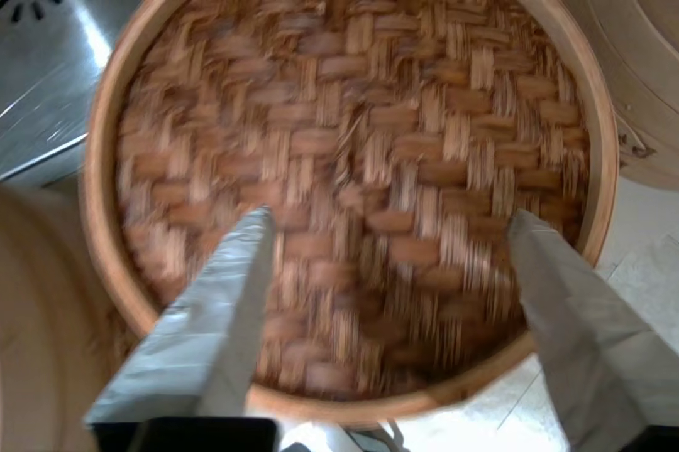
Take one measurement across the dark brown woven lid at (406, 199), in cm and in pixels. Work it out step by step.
Actual span ≈ 24.6 cm
Opposite edges: (118, 199), (584, 199)
Span in the image = 584 - 118 = 466 px
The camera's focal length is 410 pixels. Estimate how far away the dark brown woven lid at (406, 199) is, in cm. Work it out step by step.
Distance = focal length * actual span / span in the image = 410 * 24.6 / 466 = 21.6 cm
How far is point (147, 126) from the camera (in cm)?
22.1
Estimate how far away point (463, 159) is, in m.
0.205
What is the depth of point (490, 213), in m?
0.204
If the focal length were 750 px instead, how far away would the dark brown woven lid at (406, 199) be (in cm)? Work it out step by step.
Distance = focal length * actual span / span in the image = 750 * 24.6 / 466 = 39.6 cm
